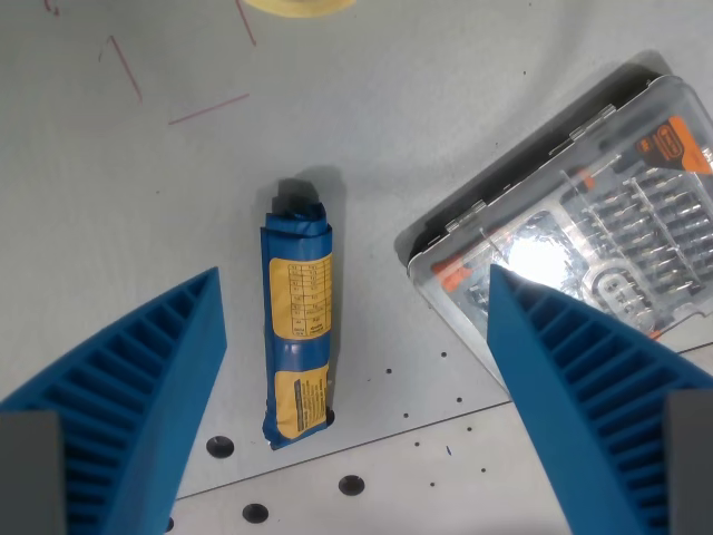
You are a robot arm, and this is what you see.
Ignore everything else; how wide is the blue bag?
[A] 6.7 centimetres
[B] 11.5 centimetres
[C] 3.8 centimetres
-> C
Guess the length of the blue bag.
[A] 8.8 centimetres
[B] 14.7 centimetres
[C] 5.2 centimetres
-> B
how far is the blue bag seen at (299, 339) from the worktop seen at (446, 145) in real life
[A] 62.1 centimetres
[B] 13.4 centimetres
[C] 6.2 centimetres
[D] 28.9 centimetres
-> B
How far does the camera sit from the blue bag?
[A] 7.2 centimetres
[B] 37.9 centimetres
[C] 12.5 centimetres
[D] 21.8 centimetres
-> B
